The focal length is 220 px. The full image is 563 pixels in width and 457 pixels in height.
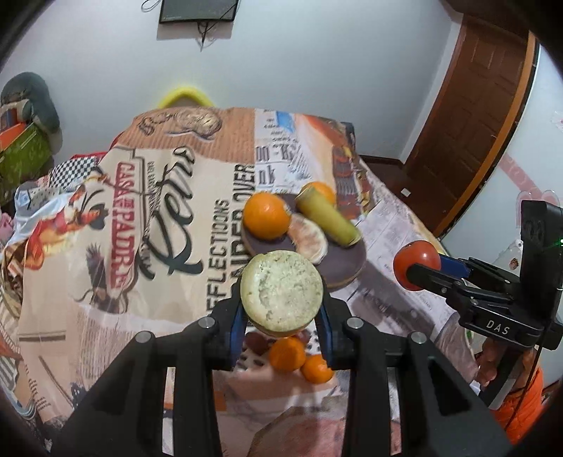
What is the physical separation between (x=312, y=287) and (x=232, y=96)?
1.335m

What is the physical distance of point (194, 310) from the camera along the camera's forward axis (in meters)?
0.219

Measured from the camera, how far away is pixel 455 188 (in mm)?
1479

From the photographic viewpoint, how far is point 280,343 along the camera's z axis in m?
0.193

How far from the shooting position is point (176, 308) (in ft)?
0.697

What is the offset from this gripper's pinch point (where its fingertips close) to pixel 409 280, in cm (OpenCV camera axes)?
(10.8, 1.1, 2.7)

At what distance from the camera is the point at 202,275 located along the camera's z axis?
25.0 centimetres

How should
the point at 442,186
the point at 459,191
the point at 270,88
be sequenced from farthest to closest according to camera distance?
1. the point at 442,186
2. the point at 459,191
3. the point at 270,88

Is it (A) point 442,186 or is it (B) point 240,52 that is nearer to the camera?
(B) point 240,52

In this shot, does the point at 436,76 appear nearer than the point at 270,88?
No

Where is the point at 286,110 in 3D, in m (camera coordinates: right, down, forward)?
(0.030, -0.774, 1.297)

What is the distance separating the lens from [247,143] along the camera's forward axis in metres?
0.489

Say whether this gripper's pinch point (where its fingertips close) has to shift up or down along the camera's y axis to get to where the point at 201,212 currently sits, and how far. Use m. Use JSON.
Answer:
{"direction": "up", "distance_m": 0.057}

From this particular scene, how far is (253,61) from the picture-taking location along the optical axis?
97.4 centimetres

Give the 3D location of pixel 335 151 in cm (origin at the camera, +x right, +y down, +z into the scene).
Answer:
(13.6, -19.1, 51.8)

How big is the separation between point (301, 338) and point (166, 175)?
323 mm

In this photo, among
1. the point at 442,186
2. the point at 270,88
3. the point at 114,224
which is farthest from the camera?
the point at 442,186

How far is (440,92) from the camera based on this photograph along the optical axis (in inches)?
52.57

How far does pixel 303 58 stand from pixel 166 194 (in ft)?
4.182

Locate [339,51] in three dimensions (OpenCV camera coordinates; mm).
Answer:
(379, -1153, 1036)

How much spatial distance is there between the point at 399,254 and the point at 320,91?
1442 millimetres

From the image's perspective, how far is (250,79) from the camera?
105.5 cm

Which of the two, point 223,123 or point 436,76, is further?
point 436,76

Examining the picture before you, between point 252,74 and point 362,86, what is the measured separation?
2.716ft

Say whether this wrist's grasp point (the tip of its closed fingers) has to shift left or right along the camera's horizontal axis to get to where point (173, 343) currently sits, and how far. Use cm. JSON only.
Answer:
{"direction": "left", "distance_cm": 4.1}

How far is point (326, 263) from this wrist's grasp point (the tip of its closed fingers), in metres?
0.182

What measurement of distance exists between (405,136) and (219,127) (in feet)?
6.821
